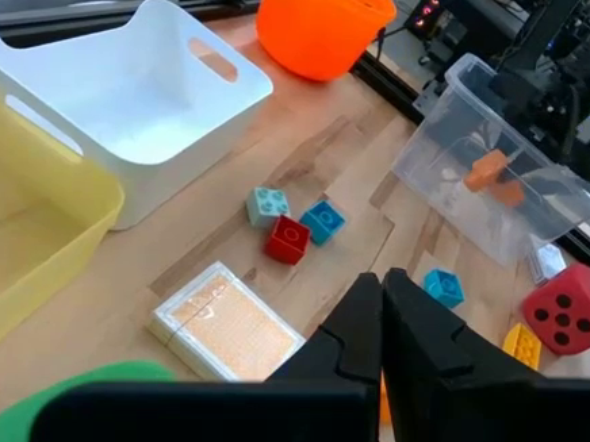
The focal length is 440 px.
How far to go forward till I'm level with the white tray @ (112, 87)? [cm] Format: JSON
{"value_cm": 31.6}
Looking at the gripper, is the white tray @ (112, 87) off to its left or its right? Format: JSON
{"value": "left"}
